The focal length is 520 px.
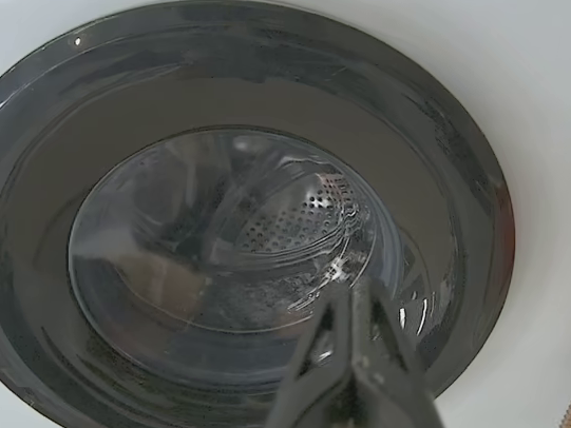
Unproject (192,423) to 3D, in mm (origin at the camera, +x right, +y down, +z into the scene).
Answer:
(-96, 221, 563)

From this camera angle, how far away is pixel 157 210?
473 millimetres

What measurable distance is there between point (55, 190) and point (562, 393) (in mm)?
561

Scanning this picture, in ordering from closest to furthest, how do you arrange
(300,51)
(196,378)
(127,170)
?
(300,51) → (127,170) → (196,378)

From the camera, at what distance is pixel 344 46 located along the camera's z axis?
339 mm

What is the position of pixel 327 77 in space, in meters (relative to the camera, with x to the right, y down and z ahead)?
(0.029, -0.093, 0.351)

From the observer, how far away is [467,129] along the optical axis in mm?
365

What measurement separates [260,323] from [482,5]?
0.371m

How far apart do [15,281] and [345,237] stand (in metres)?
0.281

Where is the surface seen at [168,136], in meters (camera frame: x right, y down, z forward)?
(-0.083, -0.056, 0.384)

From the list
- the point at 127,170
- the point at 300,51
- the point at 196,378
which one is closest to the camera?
the point at 300,51

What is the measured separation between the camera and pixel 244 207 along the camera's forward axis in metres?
0.481

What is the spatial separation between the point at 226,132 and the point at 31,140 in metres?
0.138

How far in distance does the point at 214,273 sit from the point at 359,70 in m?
0.261

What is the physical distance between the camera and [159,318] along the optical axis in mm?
537

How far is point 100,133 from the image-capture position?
1.245 feet

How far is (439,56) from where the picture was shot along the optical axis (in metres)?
0.378

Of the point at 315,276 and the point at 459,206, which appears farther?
the point at 315,276

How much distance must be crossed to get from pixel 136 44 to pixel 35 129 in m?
0.096

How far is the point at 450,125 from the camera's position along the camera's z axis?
1.196 ft

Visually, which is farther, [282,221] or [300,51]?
[282,221]

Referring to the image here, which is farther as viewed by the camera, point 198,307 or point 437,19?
point 198,307

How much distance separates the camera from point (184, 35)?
1.108 ft
